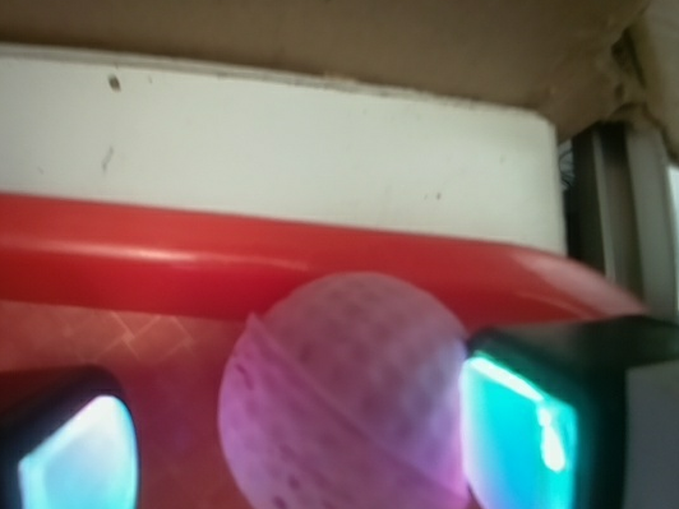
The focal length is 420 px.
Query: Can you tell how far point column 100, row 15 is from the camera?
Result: ~0.083 m
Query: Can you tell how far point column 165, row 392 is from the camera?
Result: ~0.079 m
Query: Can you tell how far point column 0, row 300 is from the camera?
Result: ~0.074 m
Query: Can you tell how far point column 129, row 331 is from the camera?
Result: ~0.079 m
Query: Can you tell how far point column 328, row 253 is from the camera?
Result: ~0.074 m
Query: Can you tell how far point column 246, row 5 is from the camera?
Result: ~0.083 m
